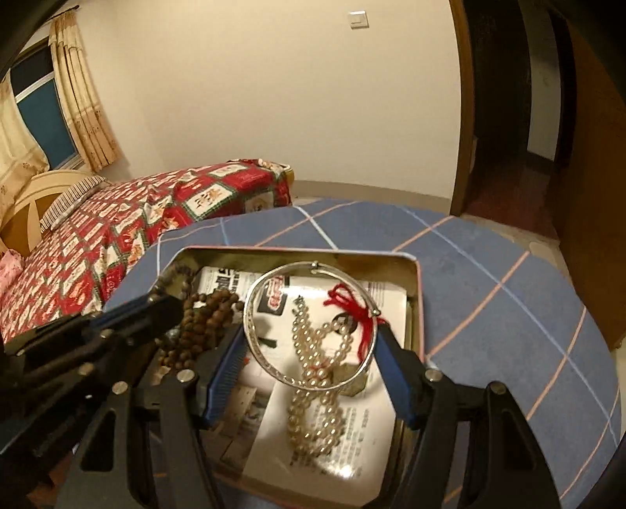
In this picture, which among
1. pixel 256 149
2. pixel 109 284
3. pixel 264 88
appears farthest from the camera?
pixel 256 149

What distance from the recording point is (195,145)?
5.124 feet

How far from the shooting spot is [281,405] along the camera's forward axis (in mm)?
133

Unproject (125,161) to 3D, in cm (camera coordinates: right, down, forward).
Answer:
(-163.9, -96.6, 156.2)

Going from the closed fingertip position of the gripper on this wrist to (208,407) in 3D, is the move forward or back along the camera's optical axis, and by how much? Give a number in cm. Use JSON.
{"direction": "back", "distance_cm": 6.4}

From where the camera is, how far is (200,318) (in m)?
0.142

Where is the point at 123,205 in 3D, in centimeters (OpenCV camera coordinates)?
(-52.9, -17.9, 52.8)

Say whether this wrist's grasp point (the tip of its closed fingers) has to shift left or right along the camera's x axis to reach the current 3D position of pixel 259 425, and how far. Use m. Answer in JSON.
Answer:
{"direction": "left", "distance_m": 0.031}

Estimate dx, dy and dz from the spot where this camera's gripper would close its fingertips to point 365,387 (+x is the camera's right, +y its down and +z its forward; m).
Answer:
(0.035, 0.038, 0.002)

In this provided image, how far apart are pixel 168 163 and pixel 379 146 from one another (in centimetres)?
187.4

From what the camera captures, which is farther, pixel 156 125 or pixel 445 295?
pixel 156 125

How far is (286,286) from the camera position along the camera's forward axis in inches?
7.72

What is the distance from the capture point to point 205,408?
64 millimetres

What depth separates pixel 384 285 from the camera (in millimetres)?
172

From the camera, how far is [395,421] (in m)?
0.110

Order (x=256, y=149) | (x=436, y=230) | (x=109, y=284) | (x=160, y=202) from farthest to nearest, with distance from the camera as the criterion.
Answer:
1. (x=256, y=149)
2. (x=160, y=202)
3. (x=109, y=284)
4. (x=436, y=230)

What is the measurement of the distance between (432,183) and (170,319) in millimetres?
1323

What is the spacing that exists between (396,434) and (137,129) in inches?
98.89

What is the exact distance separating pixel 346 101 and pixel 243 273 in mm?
1156

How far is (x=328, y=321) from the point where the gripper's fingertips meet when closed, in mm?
44

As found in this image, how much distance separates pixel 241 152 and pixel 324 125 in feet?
2.078

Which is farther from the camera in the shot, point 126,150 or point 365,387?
point 126,150

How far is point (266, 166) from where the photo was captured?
1.637 feet

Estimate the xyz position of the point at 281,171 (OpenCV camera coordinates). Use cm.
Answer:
(-5.4, -21.1, 49.8)

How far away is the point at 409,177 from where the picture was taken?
1.138m

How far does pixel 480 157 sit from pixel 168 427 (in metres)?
2.703

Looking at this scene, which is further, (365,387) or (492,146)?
(492,146)
